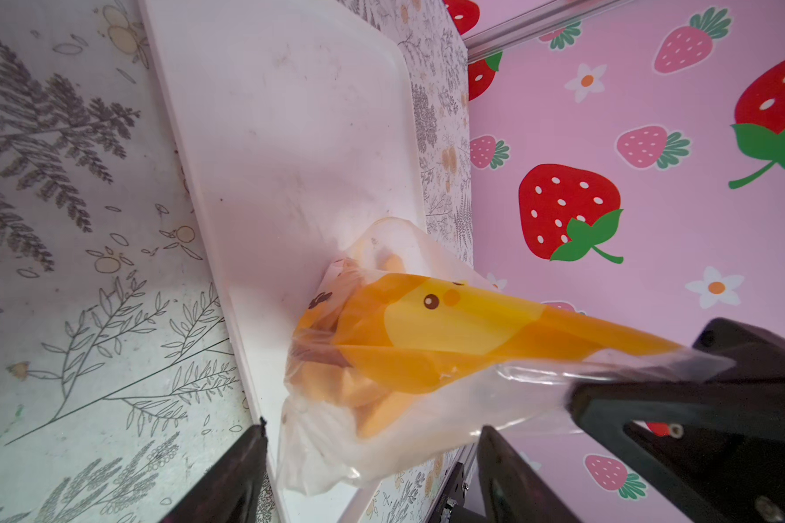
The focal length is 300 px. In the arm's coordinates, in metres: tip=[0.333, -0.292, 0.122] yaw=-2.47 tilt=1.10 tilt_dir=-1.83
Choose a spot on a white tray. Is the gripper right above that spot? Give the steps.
White tray: at (286, 87)
Where the gripper would land: (198, 386)
Gap right in the picture ≈ 0.043 m
Gap up in the picture ≈ 0.176 m
Picture right, in the arm's axes = (cos(yaw), sin(yaw)) = (cos(-2.47), sin(-2.47)) = (-0.783, -0.622)
Picture up, in the arm's axes = (-sin(yaw), cos(yaw)) = (0.622, -0.783)
Move = gap right × picture right + gap up × picture up = 0.043 × (-0.783, -0.622) + 0.176 × (0.622, -0.783) = (0.076, -0.165) m
New position = tip + move = (0.333, -0.292) + (0.076, -0.165) = (0.409, -0.457) m
Distance to move = √(0.076² + (-0.165)²) = 0.182 m
Lined up (within 0.02 m)? 0.182 ≥ 0.02, so no
